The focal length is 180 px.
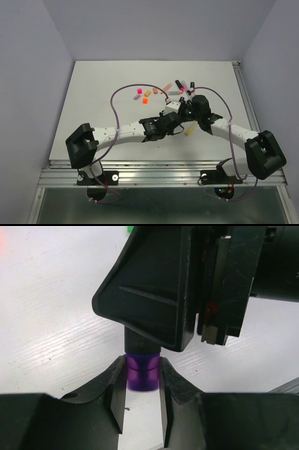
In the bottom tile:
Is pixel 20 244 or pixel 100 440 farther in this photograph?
pixel 20 244

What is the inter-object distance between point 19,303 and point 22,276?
0.118 feet

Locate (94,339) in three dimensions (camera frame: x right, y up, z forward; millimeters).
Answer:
(-79, 1, 255)

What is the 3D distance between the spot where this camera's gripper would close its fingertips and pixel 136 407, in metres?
0.140

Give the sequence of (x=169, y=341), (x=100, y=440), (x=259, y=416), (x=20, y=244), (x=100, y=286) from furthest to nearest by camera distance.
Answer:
(x=20, y=244) > (x=100, y=286) > (x=169, y=341) > (x=100, y=440) > (x=259, y=416)

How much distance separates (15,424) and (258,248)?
3.08 inches

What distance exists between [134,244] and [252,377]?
26.7 centimetres

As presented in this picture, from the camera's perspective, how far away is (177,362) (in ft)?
0.874

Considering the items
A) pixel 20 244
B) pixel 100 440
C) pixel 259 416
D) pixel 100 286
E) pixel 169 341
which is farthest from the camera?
pixel 20 244

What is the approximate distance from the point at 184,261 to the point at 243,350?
24.2 centimetres

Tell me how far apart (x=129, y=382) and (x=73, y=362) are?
0.144 metres

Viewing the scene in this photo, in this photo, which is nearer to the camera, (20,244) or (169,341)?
(169,341)

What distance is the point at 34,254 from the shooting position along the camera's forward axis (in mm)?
245

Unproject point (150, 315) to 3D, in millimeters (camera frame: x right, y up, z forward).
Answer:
(0, 15, 105)

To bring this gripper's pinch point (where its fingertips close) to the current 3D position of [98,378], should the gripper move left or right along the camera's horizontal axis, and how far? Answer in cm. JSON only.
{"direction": "left", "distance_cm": 2.2}

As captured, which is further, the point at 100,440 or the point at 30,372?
the point at 30,372

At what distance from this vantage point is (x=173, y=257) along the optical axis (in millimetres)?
88

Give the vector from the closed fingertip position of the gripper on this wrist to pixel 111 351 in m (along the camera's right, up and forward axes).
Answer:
(-0.049, 0.001, 0.109)

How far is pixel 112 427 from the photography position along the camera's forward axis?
8.3cm

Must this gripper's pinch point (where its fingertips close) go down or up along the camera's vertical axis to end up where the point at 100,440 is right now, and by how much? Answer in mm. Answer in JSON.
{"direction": "down", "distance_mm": 22}

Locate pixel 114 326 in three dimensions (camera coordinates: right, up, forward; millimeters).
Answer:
(-51, 19, 257)

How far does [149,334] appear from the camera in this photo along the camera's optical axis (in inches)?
4.03

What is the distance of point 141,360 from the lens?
133 millimetres

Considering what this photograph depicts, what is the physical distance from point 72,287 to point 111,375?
196 mm

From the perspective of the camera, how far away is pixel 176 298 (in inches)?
3.66

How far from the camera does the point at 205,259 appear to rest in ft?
0.267

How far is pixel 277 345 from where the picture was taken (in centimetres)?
27.8
